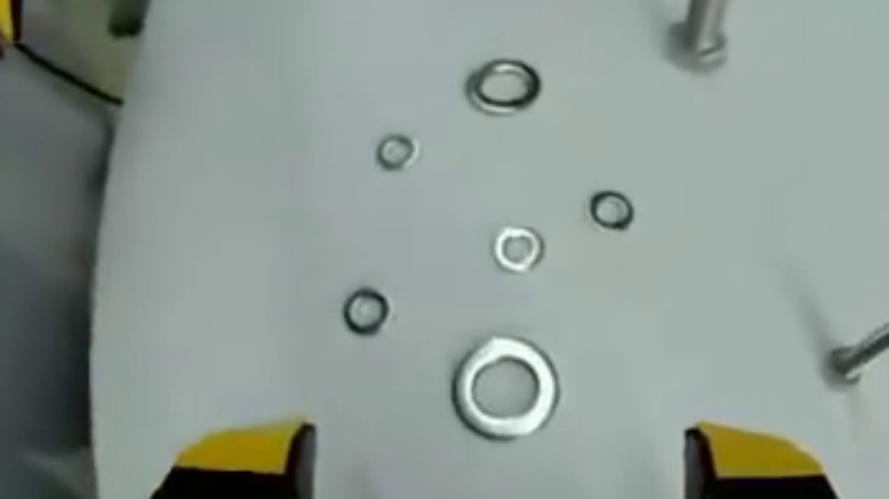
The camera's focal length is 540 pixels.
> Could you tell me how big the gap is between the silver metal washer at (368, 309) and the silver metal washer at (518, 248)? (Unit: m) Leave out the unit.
0.044
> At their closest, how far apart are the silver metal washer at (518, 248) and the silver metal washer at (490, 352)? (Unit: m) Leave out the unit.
0.028
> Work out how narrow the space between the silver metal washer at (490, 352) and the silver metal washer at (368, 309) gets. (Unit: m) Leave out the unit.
0.033
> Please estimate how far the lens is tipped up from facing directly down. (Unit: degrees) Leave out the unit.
30
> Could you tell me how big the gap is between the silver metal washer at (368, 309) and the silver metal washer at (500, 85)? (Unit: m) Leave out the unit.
0.098
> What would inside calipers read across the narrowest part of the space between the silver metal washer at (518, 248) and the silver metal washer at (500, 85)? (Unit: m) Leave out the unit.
0.064
